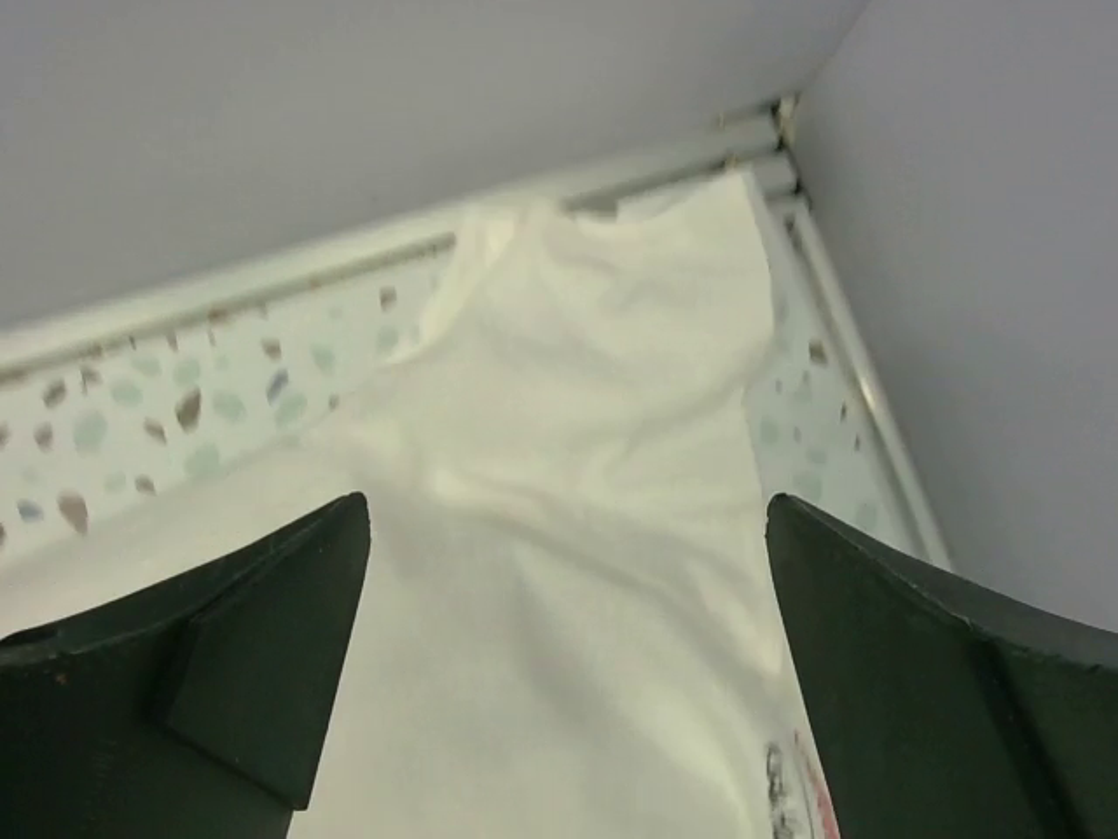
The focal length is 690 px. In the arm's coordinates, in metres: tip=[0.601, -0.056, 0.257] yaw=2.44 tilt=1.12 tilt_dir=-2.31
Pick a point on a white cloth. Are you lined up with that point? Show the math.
White cloth: pixel (568, 665)
Spot straight below the gripper: (536, 565)
Error right in the picture ≈ 0.018 m
Error up in the picture ≈ -0.051 m
Picture right, in the arm's axes = (cos(yaw), sin(yaw)) = (cos(2.44), sin(2.44)) = (-0.764, 0.645)
Picture up, in the arm's axes = (-sin(yaw), cos(yaw)) = (-0.645, -0.764)
Move = error right * picture right + error up * picture up = 0.018 * (-0.764, 0.645) + (-0.051) * (-0.645, -0.764) = (0.019, 0.051) m
Goal = tip + move = (0.601, -0.056) + (0.019, 0.051) = (0.620, -0.005) m
Distance to move = sqrt(0.019^2 + 0.051^2) = 0.054 m
Lined up (within 0.02 m)? 0.054 >= 0.02, so no
